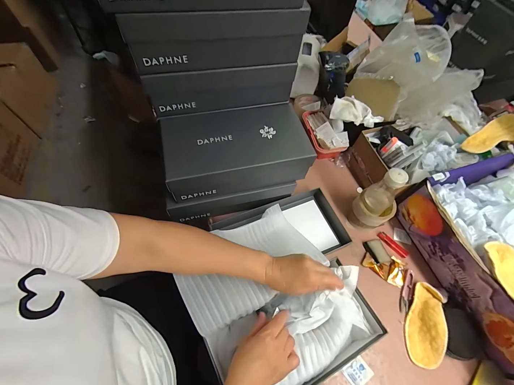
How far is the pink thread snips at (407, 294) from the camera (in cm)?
55.1
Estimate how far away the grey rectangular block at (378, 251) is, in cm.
58.4
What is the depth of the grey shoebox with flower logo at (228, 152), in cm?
53.8
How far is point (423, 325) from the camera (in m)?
0.49
